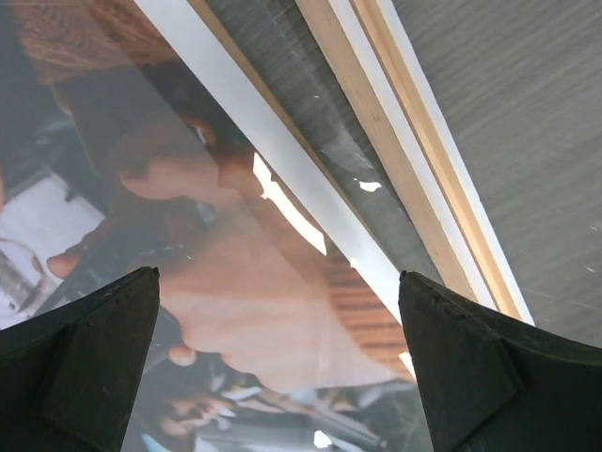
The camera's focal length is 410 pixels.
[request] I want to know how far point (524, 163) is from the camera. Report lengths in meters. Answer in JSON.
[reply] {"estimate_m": 0.175}
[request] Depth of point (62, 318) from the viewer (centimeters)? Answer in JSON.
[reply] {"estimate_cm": 9.3}
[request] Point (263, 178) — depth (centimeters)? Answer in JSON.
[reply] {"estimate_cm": 18.2}
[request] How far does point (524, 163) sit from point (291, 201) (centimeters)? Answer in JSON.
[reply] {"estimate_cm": 10.1}
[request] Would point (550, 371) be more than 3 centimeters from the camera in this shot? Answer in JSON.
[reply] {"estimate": true}
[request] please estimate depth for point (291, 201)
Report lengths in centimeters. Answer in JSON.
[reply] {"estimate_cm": 18.6}
